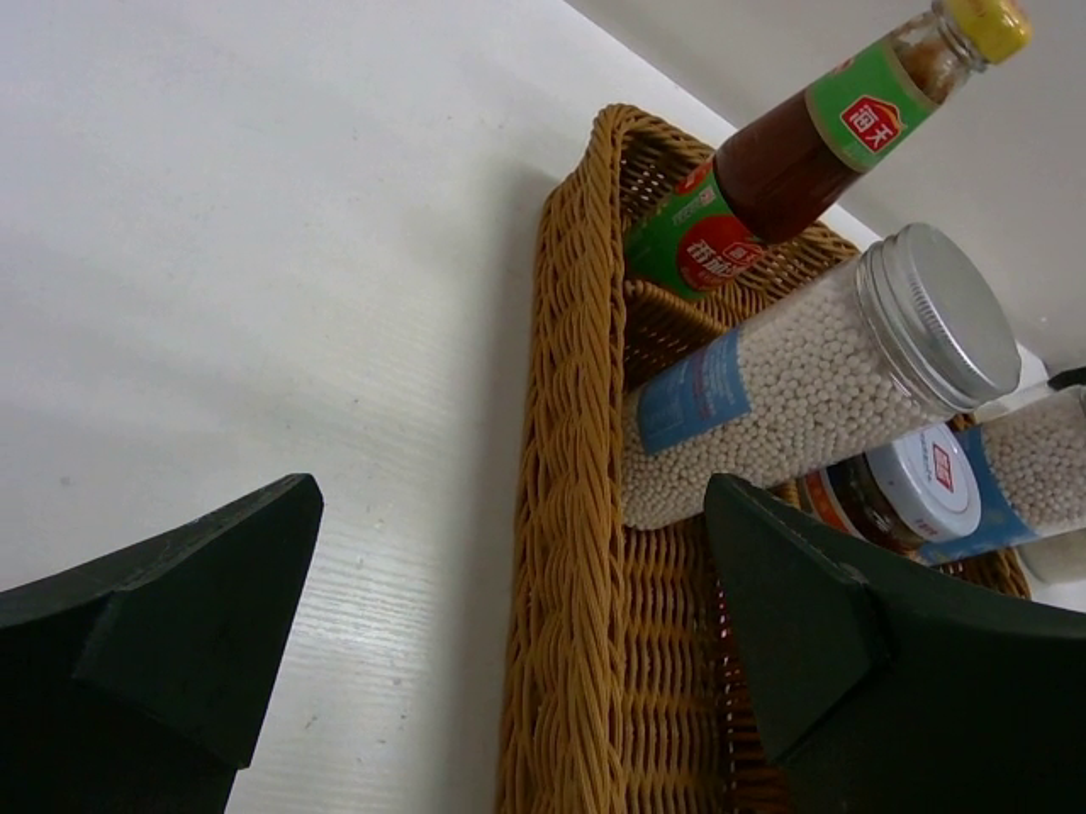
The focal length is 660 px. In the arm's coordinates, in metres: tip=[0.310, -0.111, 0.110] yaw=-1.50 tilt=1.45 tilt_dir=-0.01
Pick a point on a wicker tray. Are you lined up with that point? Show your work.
Wicker tray: at (582, 691)
Going straight down, the gripper lands at: (351, 594)
Error right in the image ≈ 0.050 m
Error up in the image ≈ -0.034 m
Image right, in the arm's axes = (cos(yaw), sin(yaw)) = (cos(-1.50), sin(-1.50)) = (0.071, -0.997)
Image up, in the arm's axes = (-sin(yaw), cos(yaw)) = (0.997, 0.071)
Move = error right * image right + error up * image up = 0.050 * (0.071, -0.997) + (-0.034) * (0.997, 0.071) = (-0.030, -0.052) m
Target = tip + move = (0.310, -0.111) + (-0.030, -0.052) = (0.280, -0.163) m
Distance to move = sqrt((-0.030)^2 + (-0.052)^2) = 0.060 m
Lined up (within 0.02 m)? 0.060 >= 0.02, so no
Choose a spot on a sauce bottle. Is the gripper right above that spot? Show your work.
Sauce bottle: at (786, 168)
Going straight down, the gripper lands at: (351, 594)
Error right in the image ≈ 0.112 m
Error up in the image ≈ 0.160 m
Image right, in the arm's axes = (cos(yaw), sin(yaw)) = (cos(-1.50), sin(-1.50)) = (0.071, -0.997)
Image up, in the arm's axes = (-sin(yaw), cos(yaw)) = (0.997, 0.071)
Move = error right * image right + error up * image up = 0.112 * (0.071, -0.997) + 0.160 * (0.997, 0.071) = (0.167, -0.100) m
Target = tip + move = (0.310, -0.111) + (0.167, -0.100) = (0.477, -0.211) m
Distance to move = sqrt(0.167^2 + (-0.100)^2) = 0.195 m
Lined up (within 0.02 m)? 0.195 >= 0.02, so no
